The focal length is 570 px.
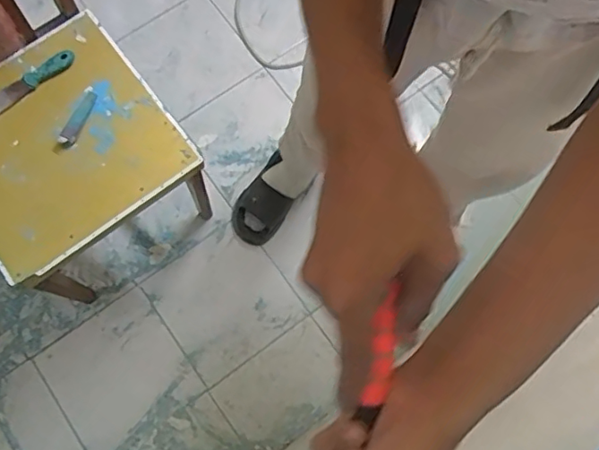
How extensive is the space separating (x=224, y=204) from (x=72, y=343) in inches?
19.09

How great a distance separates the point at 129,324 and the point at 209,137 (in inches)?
19.98

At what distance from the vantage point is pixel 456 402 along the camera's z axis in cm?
34.0

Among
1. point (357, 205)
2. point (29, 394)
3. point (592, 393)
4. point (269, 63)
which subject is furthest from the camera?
point (269, 63)

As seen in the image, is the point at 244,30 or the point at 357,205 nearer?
the point at 357,205

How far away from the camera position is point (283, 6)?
5.061 feet

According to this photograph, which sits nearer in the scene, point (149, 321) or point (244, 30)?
point (149, 321)

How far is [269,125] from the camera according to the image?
57.59 inches

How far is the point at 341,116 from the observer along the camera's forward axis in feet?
1.044

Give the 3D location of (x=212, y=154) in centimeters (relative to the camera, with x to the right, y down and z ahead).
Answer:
(-22.6, -18.1, 143.3)

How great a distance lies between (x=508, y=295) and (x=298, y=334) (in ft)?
3.392

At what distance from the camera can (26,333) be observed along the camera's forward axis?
4.173 feet

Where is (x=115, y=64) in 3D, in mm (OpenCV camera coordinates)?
(-353, -306, 1036)

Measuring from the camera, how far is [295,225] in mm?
1417

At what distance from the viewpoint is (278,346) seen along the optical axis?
4.409 feet

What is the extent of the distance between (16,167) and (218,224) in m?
0.536

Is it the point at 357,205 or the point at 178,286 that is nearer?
the point at 357,205

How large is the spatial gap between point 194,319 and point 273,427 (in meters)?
0.300

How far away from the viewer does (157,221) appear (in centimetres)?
136.9

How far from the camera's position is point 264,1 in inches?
60.81

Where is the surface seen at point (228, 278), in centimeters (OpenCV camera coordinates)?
(-17.6, 12.8, 137.9)

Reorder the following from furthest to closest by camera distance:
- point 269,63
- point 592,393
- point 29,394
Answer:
point 269,63
point 29,394
point 592,393

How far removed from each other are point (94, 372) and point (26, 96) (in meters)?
0.647
